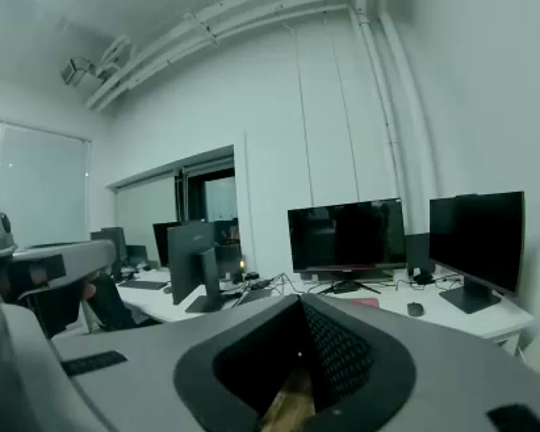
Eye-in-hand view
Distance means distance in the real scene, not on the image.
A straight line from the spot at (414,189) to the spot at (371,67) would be 2.9 feet long.
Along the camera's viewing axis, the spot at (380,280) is 3.2 feet out.
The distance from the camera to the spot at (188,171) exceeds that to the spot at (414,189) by 3.1 feet.
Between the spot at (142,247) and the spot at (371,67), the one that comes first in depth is the spot at (371,67).
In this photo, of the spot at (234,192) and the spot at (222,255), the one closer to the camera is the spot at (222,255).
